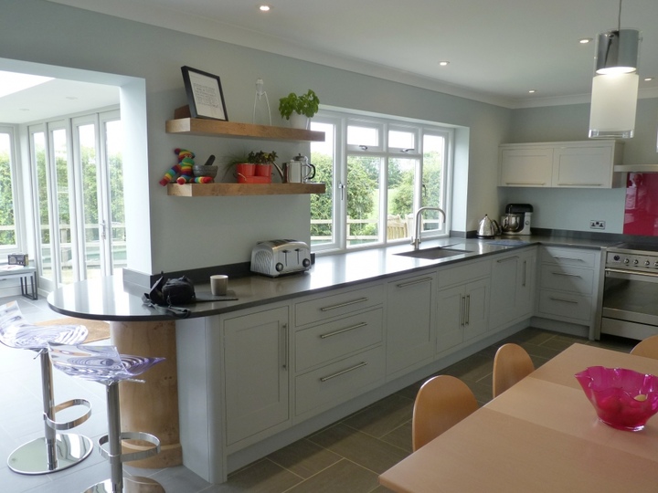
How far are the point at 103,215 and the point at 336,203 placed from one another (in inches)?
95.4

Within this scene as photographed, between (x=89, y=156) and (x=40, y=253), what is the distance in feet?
6.27

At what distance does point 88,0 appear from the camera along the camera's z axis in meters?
2.44

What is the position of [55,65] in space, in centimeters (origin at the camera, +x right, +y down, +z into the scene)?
(-129, -86, 239)

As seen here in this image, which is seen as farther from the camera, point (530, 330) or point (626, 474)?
point (530, 330)

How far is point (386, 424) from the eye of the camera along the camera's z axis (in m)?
3.11

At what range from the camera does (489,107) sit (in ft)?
17.9

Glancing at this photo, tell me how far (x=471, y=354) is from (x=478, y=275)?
71 centimetres

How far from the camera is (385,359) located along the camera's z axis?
3.39m

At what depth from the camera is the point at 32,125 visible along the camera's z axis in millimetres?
6125

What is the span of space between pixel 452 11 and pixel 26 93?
356 centimetres

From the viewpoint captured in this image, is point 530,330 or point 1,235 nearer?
point 530,330

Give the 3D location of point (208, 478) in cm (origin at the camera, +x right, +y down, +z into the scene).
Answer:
(-59, 114, 248)

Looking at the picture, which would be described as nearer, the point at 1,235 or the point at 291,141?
the point at 291,141

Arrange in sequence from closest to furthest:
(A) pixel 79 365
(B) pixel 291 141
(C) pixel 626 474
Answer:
(C) pixel 626 474 → (A) pixel 79 365 → (B) pixel 291 141

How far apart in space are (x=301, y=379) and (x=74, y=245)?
12.7ft

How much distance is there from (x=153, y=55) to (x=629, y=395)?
266 cm

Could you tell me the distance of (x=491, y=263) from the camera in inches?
174

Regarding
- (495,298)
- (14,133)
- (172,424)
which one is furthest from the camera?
(14,133)

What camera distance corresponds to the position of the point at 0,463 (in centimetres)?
265

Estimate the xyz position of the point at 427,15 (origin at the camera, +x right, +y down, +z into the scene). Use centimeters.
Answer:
(54, -128, 280)

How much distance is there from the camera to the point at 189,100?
271cm

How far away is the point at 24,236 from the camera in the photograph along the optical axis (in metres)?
6.55
